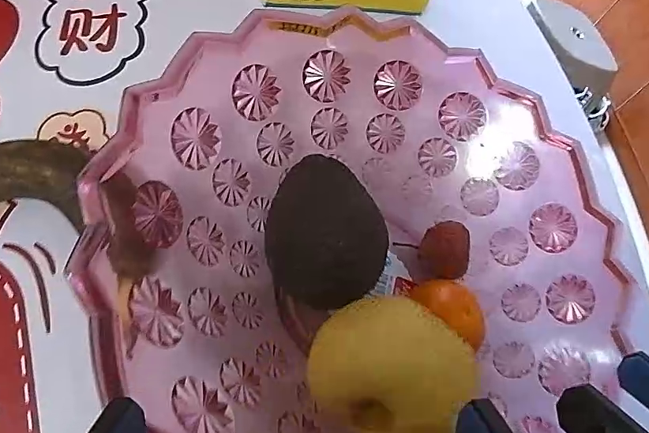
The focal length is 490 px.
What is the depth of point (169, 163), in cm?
20.5
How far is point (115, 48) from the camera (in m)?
0.276
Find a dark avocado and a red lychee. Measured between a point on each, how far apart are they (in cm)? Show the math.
Dark avocado: pixel (324, 232), depth ≈ 20.4 cm
Red lychee: pixel (445, 250), depth ≈ 24.5 cm
Difference in the image plane ≈ 6.6 cm
Depth difference = 24.5 - 20.4 = 4.1 cm
Total distance = sqrt(difference in the image plane^2 + depth difference^2) = sqrt(6.6^2 + 4.1^2) = 7.8 cm
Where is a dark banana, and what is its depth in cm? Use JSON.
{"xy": [5, 178], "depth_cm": 20.7}
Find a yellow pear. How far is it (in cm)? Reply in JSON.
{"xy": [392, 376], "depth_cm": 17.3}
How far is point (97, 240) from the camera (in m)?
0.166
